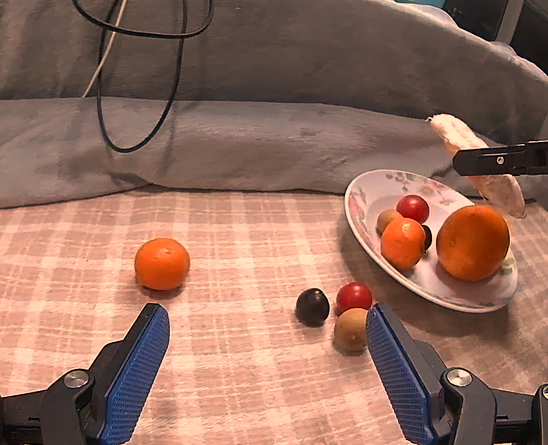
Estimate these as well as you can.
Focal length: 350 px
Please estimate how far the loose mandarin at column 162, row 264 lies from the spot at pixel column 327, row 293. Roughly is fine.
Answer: 5 inches
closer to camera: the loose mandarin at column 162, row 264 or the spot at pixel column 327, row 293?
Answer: the loose mandarin at column 162, row 264
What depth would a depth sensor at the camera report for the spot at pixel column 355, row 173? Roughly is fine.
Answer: 13 inches
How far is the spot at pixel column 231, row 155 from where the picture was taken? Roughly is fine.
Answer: 12 inches
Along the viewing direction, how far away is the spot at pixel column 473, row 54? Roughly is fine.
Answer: 13 inches
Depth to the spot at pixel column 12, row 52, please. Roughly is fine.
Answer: 9 inches
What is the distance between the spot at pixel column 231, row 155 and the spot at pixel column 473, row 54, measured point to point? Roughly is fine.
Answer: 12 inches
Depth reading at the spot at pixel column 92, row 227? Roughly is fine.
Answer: 10 inches
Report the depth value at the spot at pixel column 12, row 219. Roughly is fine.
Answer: 9 inches
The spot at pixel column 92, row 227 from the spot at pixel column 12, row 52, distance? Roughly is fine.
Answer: 7 inches
